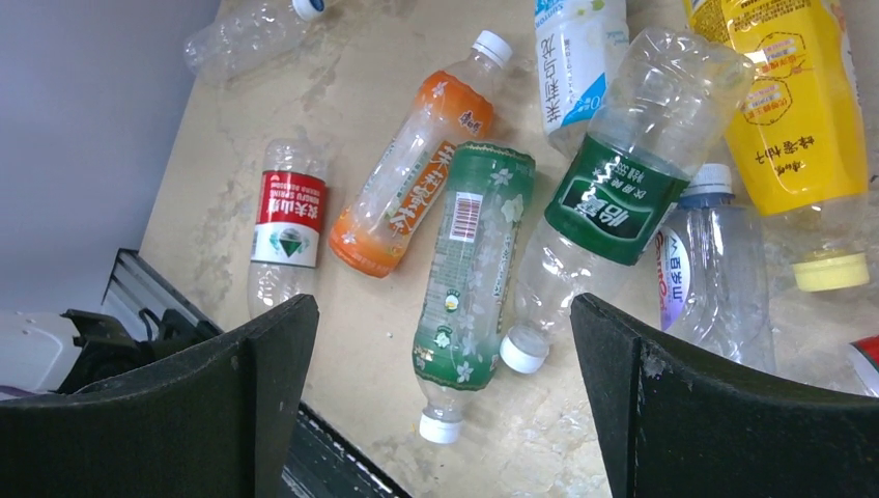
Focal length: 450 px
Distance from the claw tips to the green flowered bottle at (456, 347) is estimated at 16.4 cm.
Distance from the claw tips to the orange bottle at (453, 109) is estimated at 22.6 cm.
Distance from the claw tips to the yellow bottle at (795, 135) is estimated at 21.0 cm.
